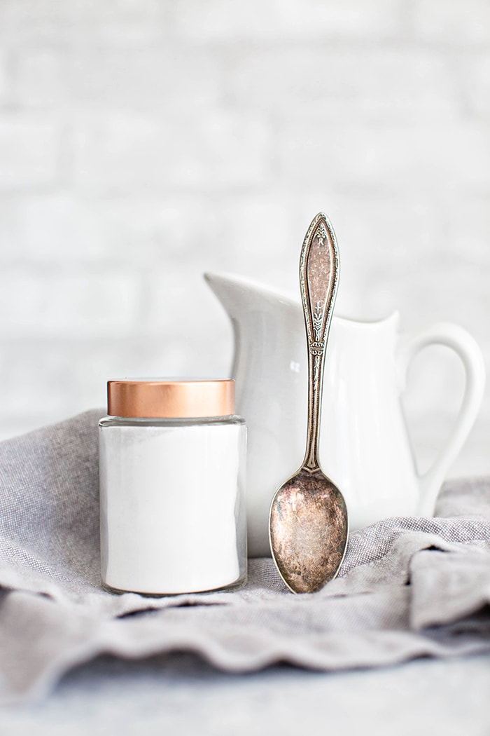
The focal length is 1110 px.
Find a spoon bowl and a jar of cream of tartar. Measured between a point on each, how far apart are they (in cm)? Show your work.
Spoon bowl: at (309, 530), depth ≈ 44.4 cm
Jar of cream of tartar: at (172, 486), depth ≈ 42.1 cm
Offset across the image ≈ 5.7 cm
Depth offset = 44.4 - 42.1 = 2.3 cm
Straight-line distance = √(offset across the image² + depth offset²) = √(5.7² + 2.3²) = 6.1 cm
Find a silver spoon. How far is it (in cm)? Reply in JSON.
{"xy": [310, 488], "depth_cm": 44.7}
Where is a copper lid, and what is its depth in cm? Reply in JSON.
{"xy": [171, 399], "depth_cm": 42.3}
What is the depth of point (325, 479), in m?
0.45
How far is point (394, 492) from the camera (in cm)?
47.4
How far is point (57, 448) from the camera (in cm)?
48.7
